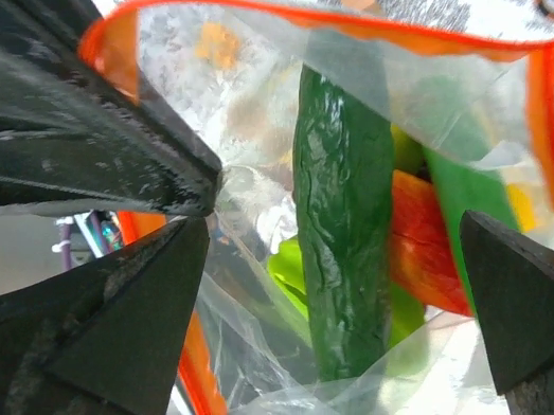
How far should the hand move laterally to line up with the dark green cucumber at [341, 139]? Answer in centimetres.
Right 0.3 cm
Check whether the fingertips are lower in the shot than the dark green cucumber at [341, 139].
Yes
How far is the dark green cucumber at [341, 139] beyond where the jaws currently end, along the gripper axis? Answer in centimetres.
3.7 cm
